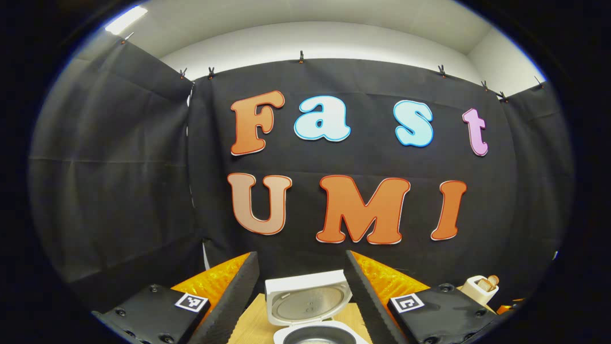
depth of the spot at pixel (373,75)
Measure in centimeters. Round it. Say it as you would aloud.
Sixty-five centimetres
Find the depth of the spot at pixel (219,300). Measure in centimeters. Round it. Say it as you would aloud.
Seven centimetres
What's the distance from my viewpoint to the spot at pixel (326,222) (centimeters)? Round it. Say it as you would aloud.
Sixty-six centimetres
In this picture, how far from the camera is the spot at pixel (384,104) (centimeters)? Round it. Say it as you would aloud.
Sixty-three centimetres
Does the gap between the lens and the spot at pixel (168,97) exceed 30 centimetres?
Yep
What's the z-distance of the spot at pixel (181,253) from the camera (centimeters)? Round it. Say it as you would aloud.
Sixty-three centimetres
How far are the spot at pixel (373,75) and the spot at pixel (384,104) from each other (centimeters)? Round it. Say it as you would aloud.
Seventeen centimetres
